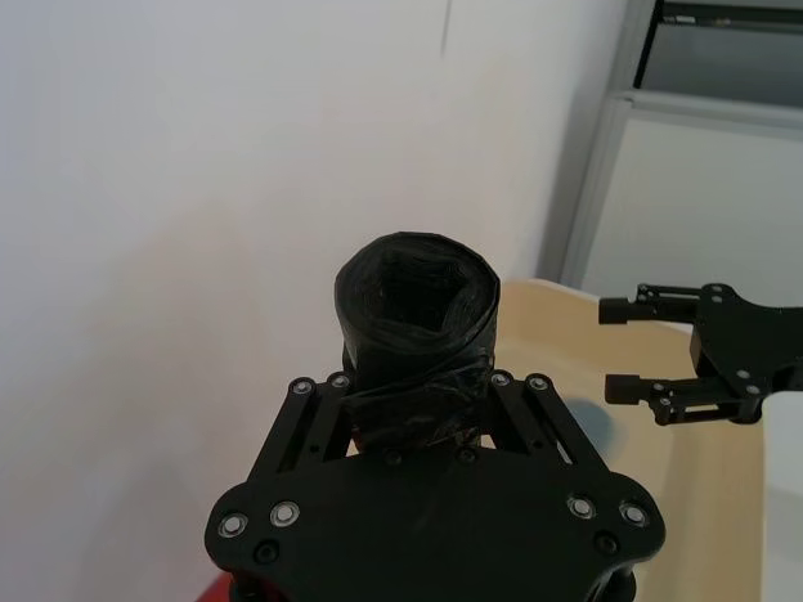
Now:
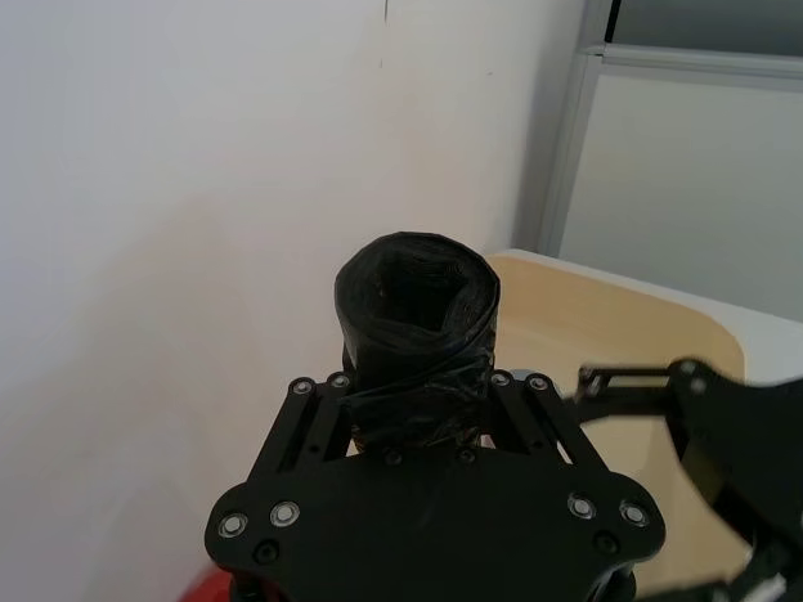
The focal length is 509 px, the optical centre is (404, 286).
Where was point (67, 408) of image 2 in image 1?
[150, 375]
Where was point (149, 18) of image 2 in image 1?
[254, 49]
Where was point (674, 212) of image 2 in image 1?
[697, 255]
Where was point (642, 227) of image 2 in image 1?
[664, 267]
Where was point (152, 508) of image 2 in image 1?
[202, 481]
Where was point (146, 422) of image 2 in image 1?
[207, 399]
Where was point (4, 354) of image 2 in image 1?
[112, 319]
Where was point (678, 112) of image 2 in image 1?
[704, 158]
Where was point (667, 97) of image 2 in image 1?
[693, 143]
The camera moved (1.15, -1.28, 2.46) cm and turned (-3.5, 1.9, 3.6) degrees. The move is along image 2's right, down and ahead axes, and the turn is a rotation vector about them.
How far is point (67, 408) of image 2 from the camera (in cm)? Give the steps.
Same point in image 1: (150, 375)
Lens distortion: small
With the camera's turn undone = (150, 375) rotated by (3.5, -1.9, -3.6) degrees = (136, 361)
Parallax in x = 136 - 67 = 69 px
Pixels from centre = 136 - 404 = -268 px
Depth = (focal length * move right - pixels from centre * move ahead) / parallax = (509 * 1.15 - (-268) * 2.46) / 69 = (585.35 - (-659.28)) / 69 = 1244.63 / 69 = 18.0 cm
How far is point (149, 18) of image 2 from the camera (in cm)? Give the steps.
Same point in image 1: (254, 49)
Lens distortion: small
With the camera's turn undone = (254, 49) rotated by (3.5, -1.9, -3.6) degrees = (214, 18)
Parallax in x = 214 - 149 = 65 px
Pixels from centre = 214 - 404 = -190 px
Depth = (focal length * move right - pixels from centre * move ahead) / parallax = (509 * 1.15 - (-190) * 2.46) / 65 = (585.35 - (-467.4)) / 65 = 1052.75 / 65 = 16.2 cm
